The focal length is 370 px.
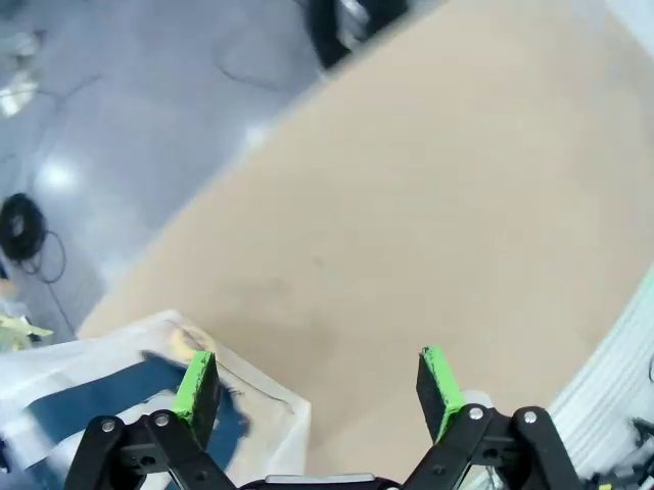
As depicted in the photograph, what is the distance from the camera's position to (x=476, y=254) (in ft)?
1.571

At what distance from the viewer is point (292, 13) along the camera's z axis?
4.732 feet

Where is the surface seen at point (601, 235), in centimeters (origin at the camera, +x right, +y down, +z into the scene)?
(43.1, -2.2, 47.1)

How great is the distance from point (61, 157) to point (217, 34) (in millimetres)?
964

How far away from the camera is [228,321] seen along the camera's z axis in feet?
1.600

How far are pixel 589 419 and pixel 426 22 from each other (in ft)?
2.736

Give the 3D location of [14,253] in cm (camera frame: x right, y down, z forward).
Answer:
(-160.6, 2.1, 141.9)

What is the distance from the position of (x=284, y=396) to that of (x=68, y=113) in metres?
1.835

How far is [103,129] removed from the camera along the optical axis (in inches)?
57.06

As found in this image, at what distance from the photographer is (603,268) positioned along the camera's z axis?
1.535ft

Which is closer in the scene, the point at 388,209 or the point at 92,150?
the point at 388,209

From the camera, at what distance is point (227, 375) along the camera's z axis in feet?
1.562

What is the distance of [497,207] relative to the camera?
18.98 inches

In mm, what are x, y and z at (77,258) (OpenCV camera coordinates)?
(-1136, 42, 1418)

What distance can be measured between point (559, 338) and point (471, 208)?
239 millimetres

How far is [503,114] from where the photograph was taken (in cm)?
49.2

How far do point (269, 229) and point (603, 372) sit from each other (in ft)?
2.379

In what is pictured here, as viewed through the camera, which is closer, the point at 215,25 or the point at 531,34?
the point at 531,34

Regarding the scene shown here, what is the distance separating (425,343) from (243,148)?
1.160 metres

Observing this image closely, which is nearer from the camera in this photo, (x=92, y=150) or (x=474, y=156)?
(x=474, y=156)

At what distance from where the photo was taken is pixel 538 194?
18.92 inches
